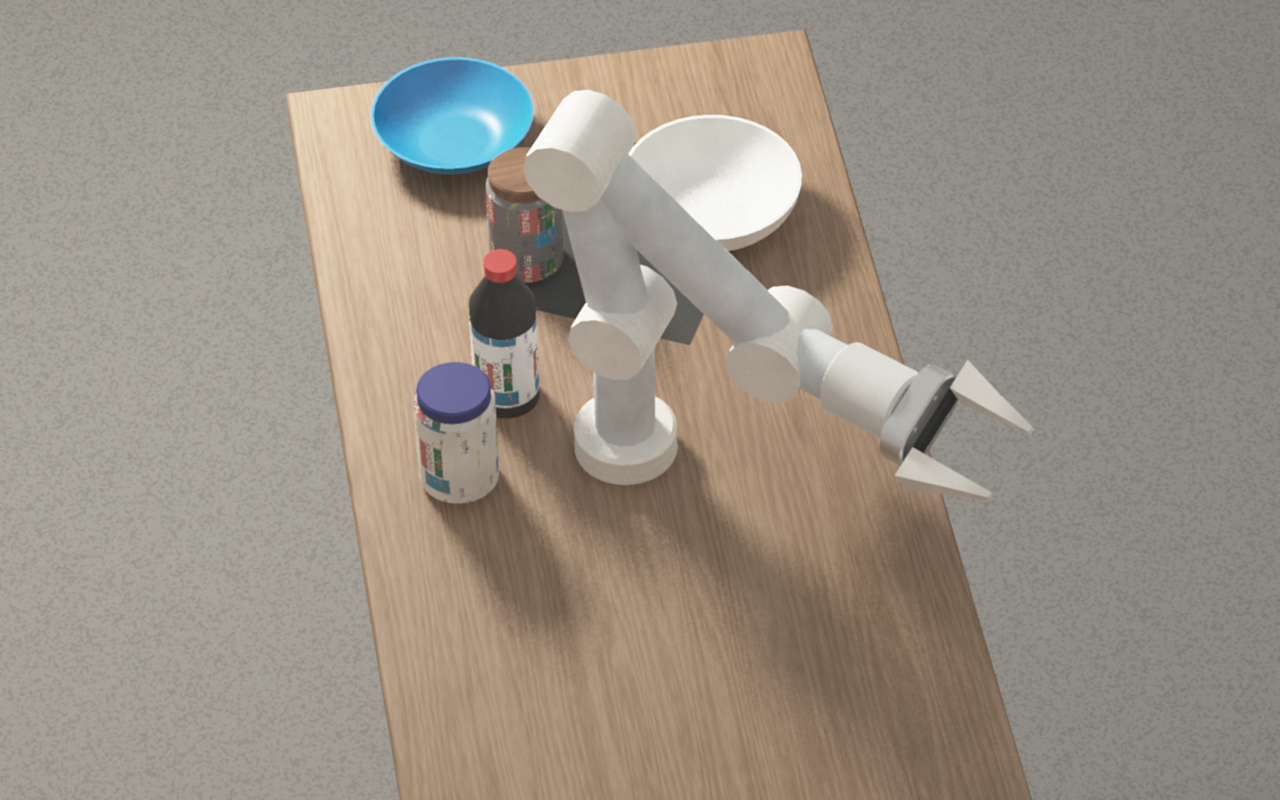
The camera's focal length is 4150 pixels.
Input: Checking: how far is the bowl seen at x=451, y=114 from my camera right now? Answer in m. Leave out the unit.
Output: 4.21
Input: If you measured straight from the point at x=811, y=64 to the bowl seen at x=451, y=114 with a ruler, what would you get? Answer in m. Leave out the unit.
Output: 0.37
Input: Given the bottle seen at x=505, y=335 and the point at x=1050, y=333, return the one farther from the camera.
Output: point at x=1050, y=333
Input: The jar seen at x=456, y=432 is how far from the camera? Answer in m. Leave out the unit.
Output: 3.77
Input: What is the distance between the camera and the point at x=190, y=514? Answer in m. Leave out the unit.
Output: 5.03
Input: the depth at the point at x=652, y=109? Answer in m. Leave out the unit.
Output: 4.22
Input: Which of the point at x=802, y=361 and the point at x=282, y=797 is at the front, depth-wise?
Output: point at x=802, y=361
